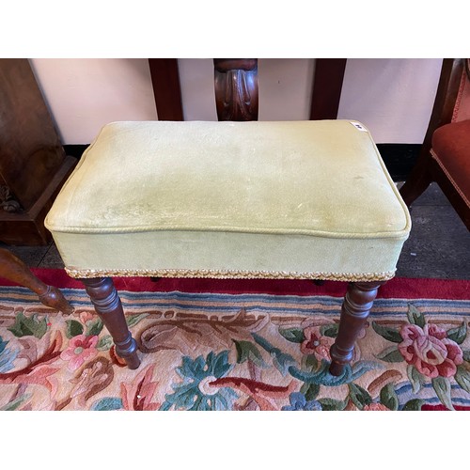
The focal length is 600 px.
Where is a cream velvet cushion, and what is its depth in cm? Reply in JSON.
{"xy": [231, 202], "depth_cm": 90.8}
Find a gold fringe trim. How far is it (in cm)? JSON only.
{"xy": [228, 274], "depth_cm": 96.9}
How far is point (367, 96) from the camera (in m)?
1.514
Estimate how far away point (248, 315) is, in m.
1.275
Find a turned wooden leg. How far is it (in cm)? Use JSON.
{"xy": [352, 322], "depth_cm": 101.4}
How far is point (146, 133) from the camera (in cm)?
105.6
